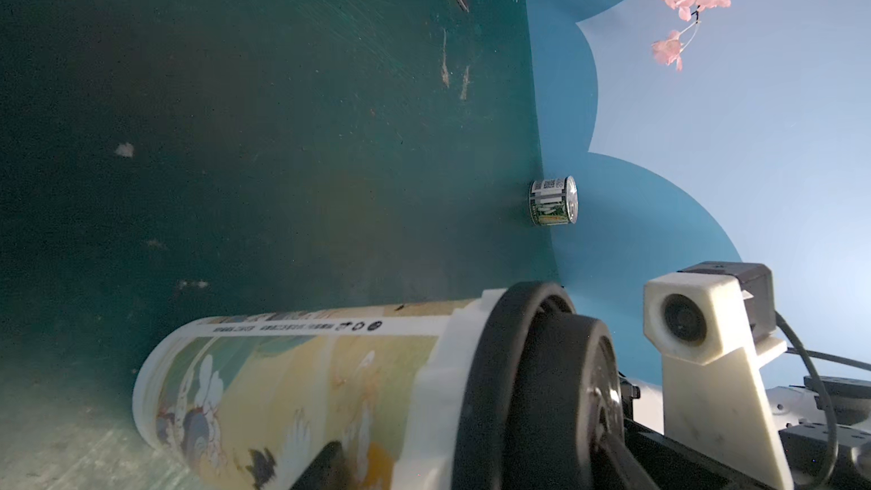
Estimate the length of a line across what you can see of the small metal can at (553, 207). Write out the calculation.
True span ~ 6.2 cm
Opposite edges: (551, 179), (555, 224)
Span in pixels = sqrt((555 - 551)**2 + (224 - 179)**2) = 45 px
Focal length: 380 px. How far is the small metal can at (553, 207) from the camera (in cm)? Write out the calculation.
Depth = focal length * true span / span in pixels = 380 * 6.2 / 45 = 52.4 cm
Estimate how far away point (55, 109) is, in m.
0.136
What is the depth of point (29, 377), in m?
0.129
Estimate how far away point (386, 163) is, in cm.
28.8
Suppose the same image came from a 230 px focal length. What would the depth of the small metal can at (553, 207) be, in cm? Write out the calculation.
Depth = focal length * true span / span in pixels = 230 * 6.2 / 45 = 31.7 cm
